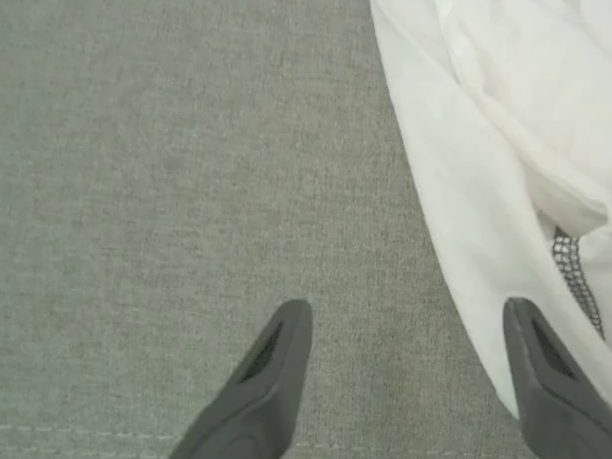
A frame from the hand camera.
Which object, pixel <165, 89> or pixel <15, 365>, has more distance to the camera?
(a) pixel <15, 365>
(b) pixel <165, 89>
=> b
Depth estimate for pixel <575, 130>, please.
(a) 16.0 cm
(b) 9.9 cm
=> a
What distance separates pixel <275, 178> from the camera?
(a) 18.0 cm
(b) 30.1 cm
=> a
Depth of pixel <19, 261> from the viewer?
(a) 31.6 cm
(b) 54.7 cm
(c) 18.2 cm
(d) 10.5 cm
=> c
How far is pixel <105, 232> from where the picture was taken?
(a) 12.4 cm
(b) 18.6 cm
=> b
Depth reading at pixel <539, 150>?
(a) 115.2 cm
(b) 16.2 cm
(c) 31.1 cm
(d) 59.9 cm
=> b
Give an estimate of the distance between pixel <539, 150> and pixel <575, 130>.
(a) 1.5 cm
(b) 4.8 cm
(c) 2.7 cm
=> a
